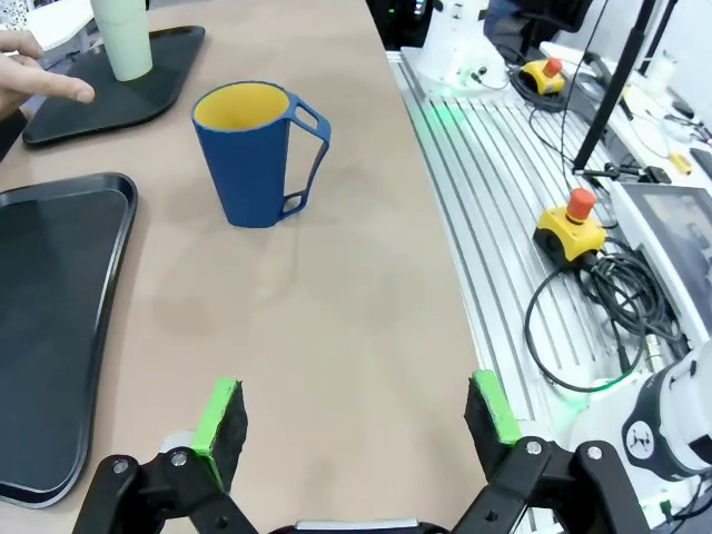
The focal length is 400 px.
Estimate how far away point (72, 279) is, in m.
0.308
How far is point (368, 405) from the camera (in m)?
0.277
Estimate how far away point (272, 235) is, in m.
0.357
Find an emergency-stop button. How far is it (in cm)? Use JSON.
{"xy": [571, 223], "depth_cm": 51.5}
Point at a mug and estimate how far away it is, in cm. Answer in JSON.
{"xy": [255, 157], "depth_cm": 28.5}
